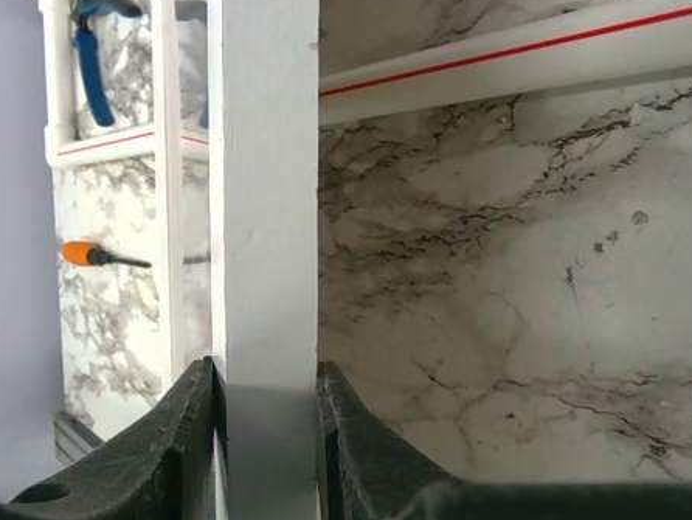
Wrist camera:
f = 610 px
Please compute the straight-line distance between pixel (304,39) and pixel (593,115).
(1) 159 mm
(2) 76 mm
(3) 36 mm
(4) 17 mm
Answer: (1) 159 mm
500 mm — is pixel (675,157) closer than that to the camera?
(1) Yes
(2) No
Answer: (1) Yes
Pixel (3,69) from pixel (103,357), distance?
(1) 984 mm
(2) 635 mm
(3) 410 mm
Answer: (3) 410 mm
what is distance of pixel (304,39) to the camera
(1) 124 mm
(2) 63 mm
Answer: (1) 124 mm
